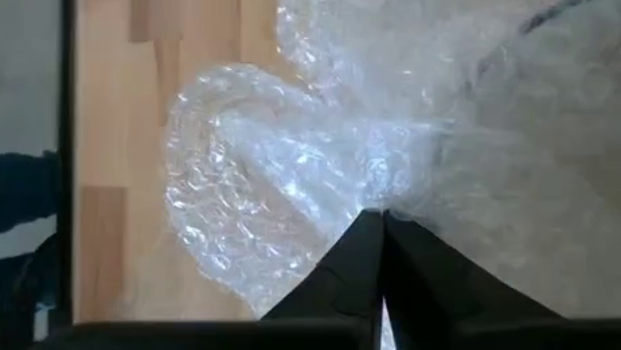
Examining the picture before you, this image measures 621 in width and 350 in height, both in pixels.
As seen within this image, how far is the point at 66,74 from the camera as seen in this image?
0.309 meters

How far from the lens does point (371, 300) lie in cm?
6.3

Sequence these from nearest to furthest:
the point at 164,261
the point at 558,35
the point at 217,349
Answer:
the point at 217,349 → the point at 558,35 → the point at 164,261

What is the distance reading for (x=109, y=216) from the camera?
288 millimetres

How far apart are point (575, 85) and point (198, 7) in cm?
20.3

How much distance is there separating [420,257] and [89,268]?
27.9 centimetres

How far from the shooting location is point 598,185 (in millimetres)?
171

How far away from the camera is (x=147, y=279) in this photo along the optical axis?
10.74 inches

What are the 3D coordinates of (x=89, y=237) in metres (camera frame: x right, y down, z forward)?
(-0.144, 0.041, 0.298)

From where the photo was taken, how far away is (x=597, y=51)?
0.526 ft

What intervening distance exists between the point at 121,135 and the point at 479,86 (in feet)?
0.723

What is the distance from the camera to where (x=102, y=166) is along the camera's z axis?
0.958ft

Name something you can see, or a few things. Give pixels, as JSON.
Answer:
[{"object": "bubble wrap", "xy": [375, 191]}]

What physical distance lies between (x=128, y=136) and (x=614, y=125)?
0.864 feet

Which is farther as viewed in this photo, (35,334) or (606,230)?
(35,334)

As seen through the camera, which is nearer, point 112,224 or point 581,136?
point 581,136

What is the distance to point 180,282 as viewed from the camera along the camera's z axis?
260mm

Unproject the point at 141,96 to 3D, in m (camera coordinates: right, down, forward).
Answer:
(-0.104, -0.049, 0.275)
